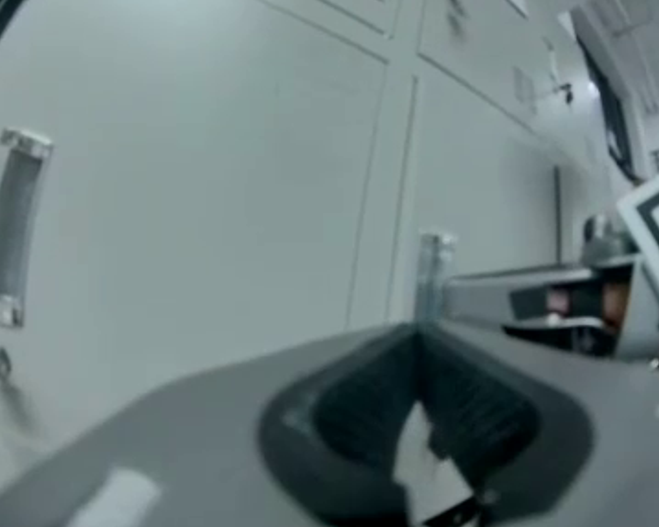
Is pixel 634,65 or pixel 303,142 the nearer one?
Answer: pixel 303,142
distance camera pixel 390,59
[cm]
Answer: 19.8 cm
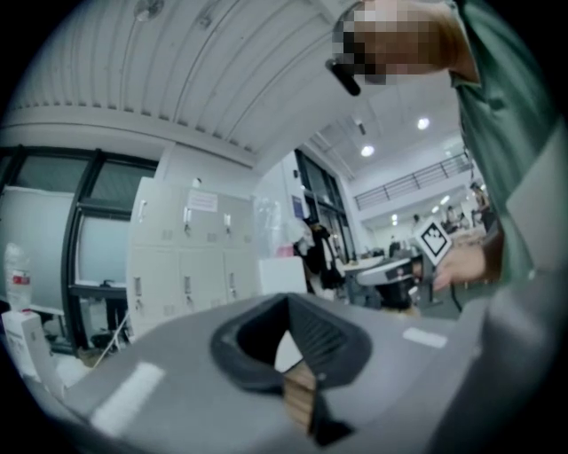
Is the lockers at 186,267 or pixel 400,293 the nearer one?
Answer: pixel 400,293
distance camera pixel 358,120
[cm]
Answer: 343.3 cm
